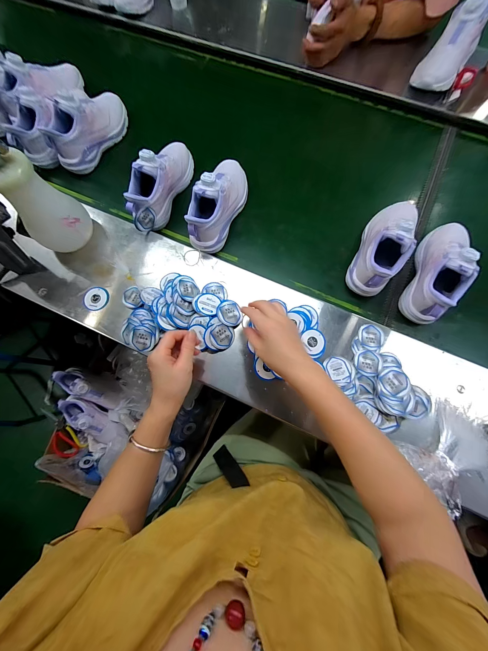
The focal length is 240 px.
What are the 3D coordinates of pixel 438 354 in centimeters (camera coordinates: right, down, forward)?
(36.0, 5.3, 44.8)

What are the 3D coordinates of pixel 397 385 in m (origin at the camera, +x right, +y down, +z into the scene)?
(0.251, 0.098, 0.397)

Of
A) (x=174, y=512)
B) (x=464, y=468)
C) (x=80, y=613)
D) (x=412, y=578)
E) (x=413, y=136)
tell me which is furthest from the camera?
(x=413, y=136)

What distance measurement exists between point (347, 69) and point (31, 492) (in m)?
2.108

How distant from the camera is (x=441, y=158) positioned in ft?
1.900

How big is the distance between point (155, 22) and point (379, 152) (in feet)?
2.399

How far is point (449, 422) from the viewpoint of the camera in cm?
40.6

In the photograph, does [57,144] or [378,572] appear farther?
[57,144]

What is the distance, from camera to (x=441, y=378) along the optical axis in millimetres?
436

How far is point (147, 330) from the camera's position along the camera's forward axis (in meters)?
0.446

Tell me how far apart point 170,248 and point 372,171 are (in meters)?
0.510

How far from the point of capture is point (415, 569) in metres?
0.214

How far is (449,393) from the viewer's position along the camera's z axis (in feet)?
1.399

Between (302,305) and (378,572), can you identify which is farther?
(302,305)

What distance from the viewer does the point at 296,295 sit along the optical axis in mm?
485

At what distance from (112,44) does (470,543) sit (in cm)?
214.2

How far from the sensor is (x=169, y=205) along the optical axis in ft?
1.768

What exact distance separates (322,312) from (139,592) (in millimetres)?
435

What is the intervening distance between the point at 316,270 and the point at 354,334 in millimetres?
155

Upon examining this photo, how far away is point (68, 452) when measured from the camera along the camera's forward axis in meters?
0.795

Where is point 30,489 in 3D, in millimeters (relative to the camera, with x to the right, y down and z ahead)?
(-1065, 816, 1210)

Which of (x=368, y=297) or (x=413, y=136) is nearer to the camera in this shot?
(x=368, y=297)

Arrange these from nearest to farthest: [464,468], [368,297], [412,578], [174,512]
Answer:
1. [412,578]
2. [174,512]
3. [464,468]
4. [368,297]
